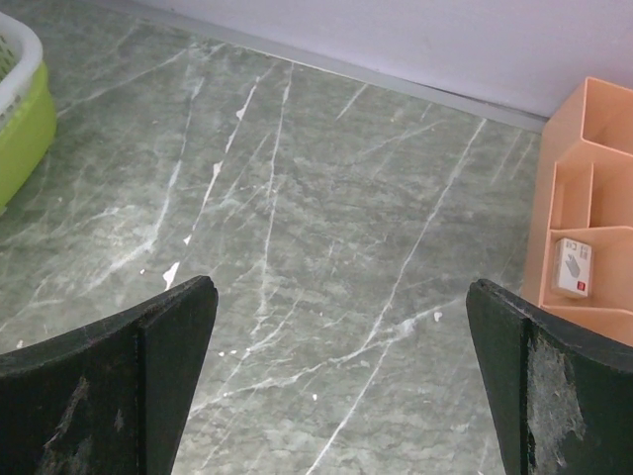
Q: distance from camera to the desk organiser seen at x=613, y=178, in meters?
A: 0.416 m
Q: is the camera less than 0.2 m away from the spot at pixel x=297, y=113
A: no
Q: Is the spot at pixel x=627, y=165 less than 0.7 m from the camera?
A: yes
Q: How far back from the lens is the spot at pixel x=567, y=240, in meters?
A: 0.405 m
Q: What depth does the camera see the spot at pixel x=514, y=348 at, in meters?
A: 0.105 m
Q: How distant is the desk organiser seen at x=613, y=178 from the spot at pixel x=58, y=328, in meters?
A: 0.557 m
